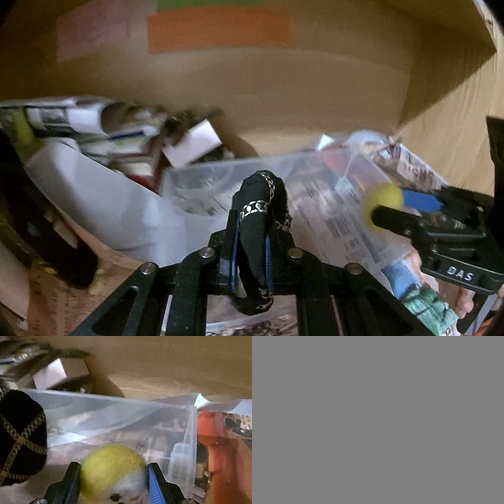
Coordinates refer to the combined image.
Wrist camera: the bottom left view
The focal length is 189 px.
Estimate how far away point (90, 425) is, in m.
0.284
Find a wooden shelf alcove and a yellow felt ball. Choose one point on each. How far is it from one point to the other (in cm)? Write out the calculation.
Wooden shelf alcove: at (209, 341), depth ≈ 23.1 cm
Yellow felt ball: at (113, 476), depth ≈ 10.2 cm
Difference in the image plane ≈ 20.4 cm
Depth difference = 23.1 − 10.2 = 12.9 cm
Straight-line distance = √(difference in the image plane² + depth difference²) = √(20.4² + 12.9²) = 24.1 cm
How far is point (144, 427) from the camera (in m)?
0.253
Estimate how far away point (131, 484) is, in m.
0.104
